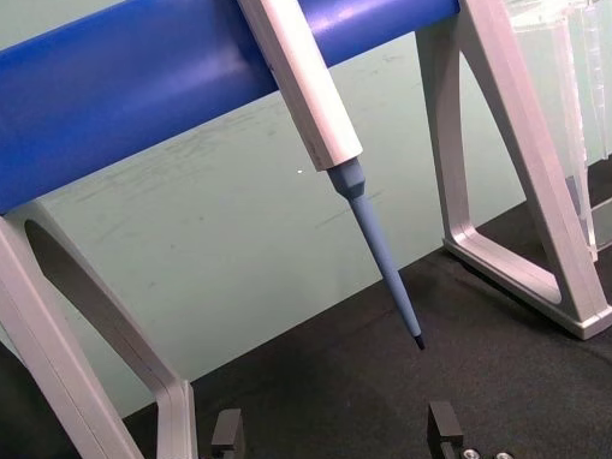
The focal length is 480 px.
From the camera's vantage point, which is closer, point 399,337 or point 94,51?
point 94,51

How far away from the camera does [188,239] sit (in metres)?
0.661

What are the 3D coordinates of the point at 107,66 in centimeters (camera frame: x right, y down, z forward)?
(-9.6, -7.9, 23.0)

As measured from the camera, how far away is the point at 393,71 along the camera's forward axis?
2.270ft

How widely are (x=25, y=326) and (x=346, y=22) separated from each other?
21.7 cm

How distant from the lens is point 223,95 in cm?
23.9

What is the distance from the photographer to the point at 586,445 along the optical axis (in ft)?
0.748

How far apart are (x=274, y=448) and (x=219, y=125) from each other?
442 mm

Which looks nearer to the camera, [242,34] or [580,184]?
[242,34]

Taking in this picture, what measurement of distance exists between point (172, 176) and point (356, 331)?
1.198ft

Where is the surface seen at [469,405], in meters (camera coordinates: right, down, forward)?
(0.097, 0.105, 0.277)

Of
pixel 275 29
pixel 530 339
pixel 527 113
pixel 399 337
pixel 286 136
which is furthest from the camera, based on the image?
pixel 286 136

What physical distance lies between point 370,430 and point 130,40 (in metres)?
0.256

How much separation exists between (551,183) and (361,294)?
201mm

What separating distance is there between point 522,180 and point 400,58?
1.545 ft

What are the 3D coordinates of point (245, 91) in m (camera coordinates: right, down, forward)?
(-0.030, -0.069, 0.240)

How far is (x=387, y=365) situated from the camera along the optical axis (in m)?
0.334

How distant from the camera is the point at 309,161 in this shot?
26.98 inches

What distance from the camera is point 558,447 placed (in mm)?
233

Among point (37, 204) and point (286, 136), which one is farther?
point (286, 136)

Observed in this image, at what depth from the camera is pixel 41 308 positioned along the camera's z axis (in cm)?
22.6

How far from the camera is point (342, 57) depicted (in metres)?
0.250

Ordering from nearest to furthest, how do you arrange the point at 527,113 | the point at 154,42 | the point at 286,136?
the point at 154,42
the point at 527,113
the point at 286,136
